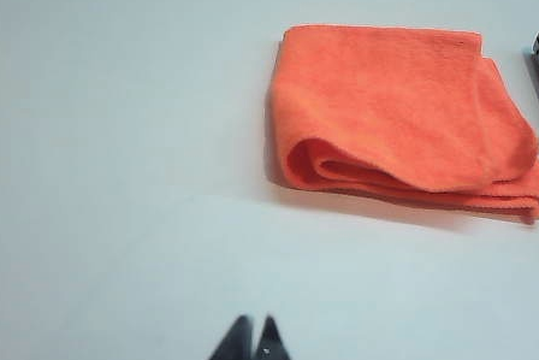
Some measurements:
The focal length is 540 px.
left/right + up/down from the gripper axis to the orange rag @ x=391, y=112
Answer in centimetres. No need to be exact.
It's 6 centimetres right and 8 centimetres down in the gripper's frame.
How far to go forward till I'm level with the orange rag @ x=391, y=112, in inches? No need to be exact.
Roughly 9 inches ahead of the tips.
